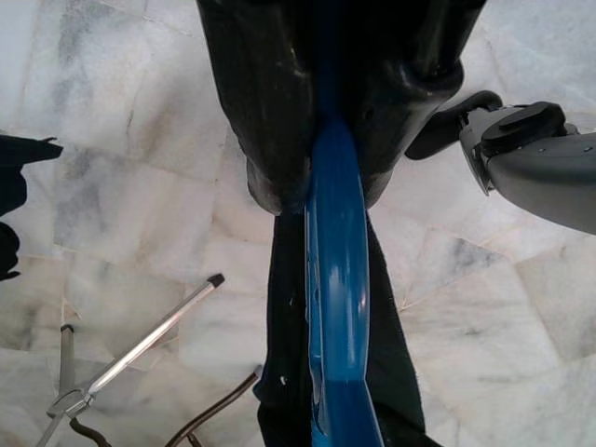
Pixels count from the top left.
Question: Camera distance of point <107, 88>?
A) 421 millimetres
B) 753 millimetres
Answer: B)

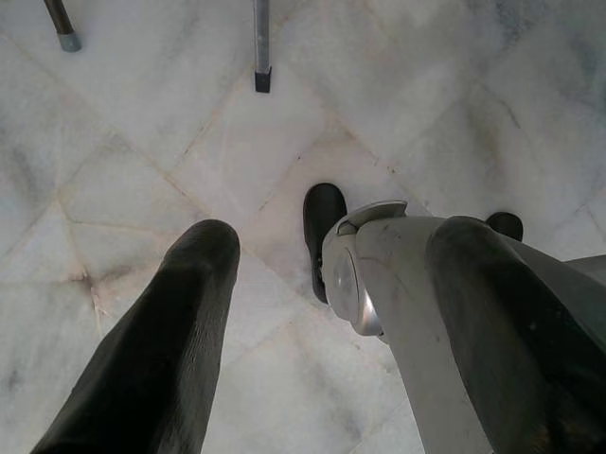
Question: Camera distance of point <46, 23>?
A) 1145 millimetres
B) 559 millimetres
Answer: B)

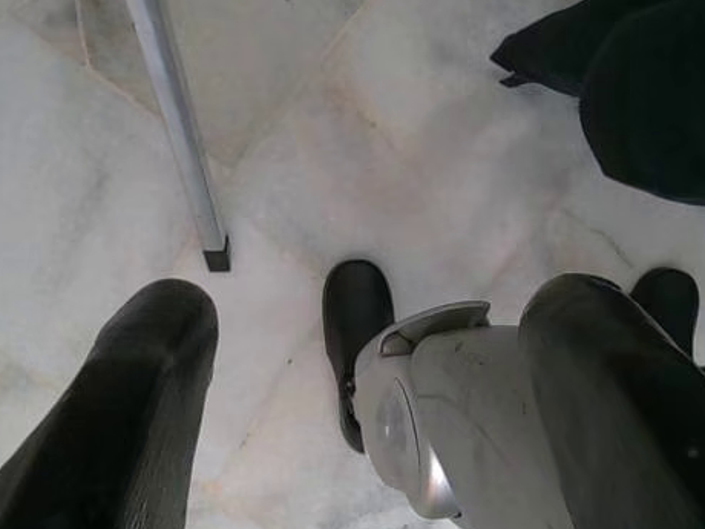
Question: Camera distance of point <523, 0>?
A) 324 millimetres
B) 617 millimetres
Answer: B)

